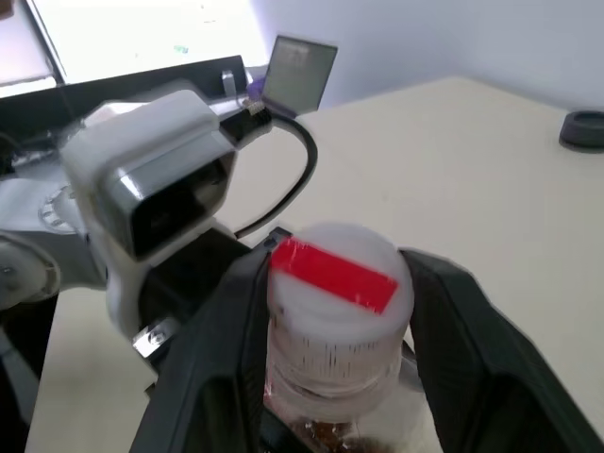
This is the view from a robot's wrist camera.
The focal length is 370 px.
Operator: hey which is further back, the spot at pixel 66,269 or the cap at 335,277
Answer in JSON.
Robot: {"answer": "spot at pixel 66,269"}
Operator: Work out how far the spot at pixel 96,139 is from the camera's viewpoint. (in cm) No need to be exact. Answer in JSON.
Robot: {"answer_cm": 10}
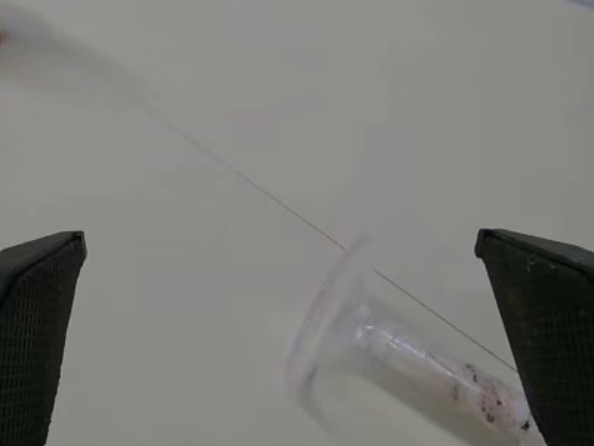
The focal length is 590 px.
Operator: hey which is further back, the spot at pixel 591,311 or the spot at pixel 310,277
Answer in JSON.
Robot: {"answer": "spot at pixel 310,277"}
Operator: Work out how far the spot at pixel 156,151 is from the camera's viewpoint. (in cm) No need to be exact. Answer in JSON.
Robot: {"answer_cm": 36}
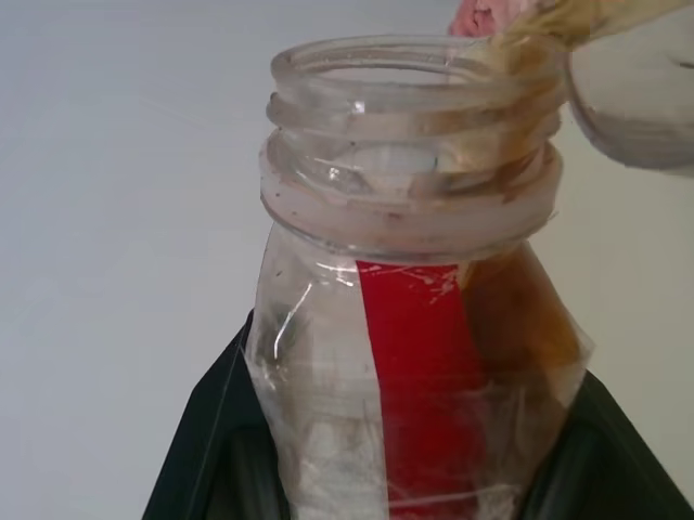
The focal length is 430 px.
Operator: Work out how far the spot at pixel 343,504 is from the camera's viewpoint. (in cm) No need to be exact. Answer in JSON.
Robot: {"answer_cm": 7}
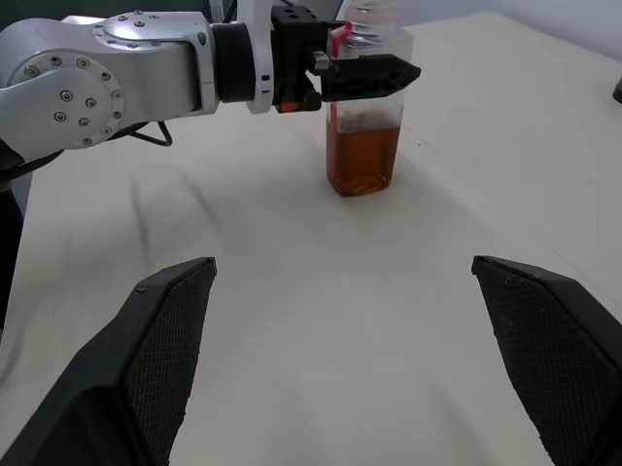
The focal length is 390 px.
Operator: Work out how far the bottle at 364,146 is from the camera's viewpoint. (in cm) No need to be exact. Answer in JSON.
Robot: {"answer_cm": 33}
